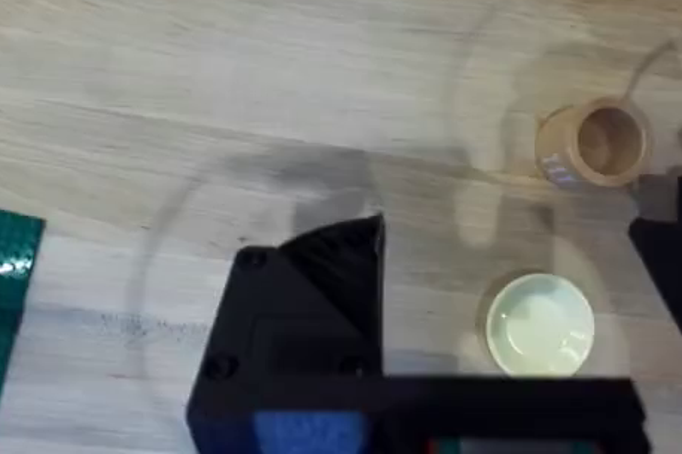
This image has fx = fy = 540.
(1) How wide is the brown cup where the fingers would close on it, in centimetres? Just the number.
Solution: 7.4
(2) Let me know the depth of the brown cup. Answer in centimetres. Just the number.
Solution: 39.1
